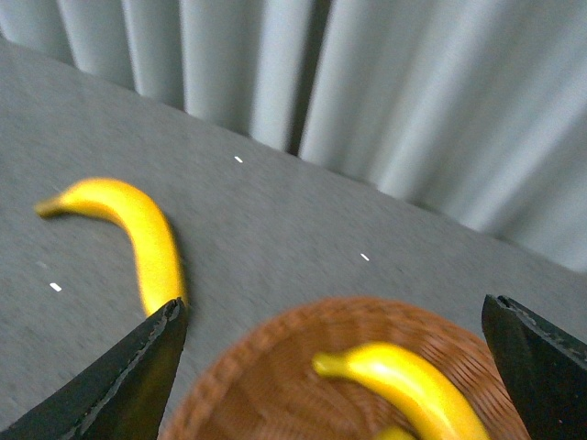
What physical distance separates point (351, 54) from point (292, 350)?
0.300m

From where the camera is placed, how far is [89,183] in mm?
348

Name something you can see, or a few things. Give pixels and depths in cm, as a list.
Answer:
- table banana (148, 234): 31.4 cm

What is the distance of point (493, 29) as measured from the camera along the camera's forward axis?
324 millimetres

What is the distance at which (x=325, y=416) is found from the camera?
0.265 m

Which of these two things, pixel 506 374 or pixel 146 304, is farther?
pixel 146 304

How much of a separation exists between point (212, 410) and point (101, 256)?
193 millimetres

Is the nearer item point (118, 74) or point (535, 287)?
point (535, 287)

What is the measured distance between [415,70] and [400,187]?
0.470 ft

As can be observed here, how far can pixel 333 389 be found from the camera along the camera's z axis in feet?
0.910

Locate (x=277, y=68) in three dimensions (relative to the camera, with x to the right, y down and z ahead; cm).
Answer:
(-1.9, -18.1, 42.1)

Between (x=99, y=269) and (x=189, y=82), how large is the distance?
0.278 meters

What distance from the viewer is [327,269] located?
367 mm

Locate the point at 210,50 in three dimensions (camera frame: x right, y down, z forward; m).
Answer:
(-0.102, -0.213, 0.445)

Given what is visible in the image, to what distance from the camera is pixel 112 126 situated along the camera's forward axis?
0.463 metres

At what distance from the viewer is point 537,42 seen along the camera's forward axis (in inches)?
13.35

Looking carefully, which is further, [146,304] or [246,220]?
[246,220]

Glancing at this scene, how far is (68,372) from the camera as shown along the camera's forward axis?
264 millimetres
